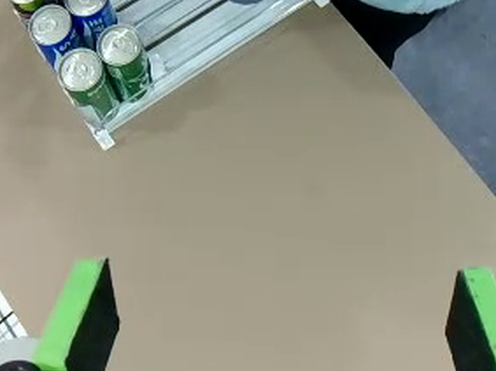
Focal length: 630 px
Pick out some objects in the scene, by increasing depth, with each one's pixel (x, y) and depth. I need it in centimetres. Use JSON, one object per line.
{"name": "green soda can", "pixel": [81, 72], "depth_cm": 68.6}
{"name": "green soda can", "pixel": [123, 55], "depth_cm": 69.7}

